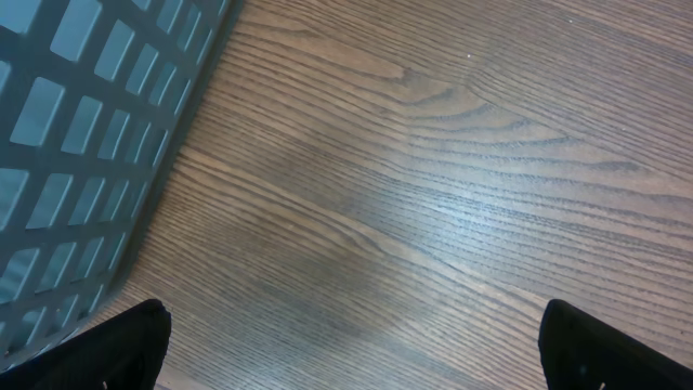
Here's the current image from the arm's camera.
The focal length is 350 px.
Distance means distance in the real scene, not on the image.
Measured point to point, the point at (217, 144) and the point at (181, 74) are 68 mm apart.
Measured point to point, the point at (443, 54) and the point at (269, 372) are 275 mm apart.
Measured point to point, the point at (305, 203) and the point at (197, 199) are 85 mm apart.
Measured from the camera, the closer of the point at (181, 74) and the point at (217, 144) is the point at (181, 74).
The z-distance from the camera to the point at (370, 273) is 263 mm.
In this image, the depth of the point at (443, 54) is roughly 269 mm.
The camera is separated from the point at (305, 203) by 268 mm.
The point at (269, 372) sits 264 mm from the camera.
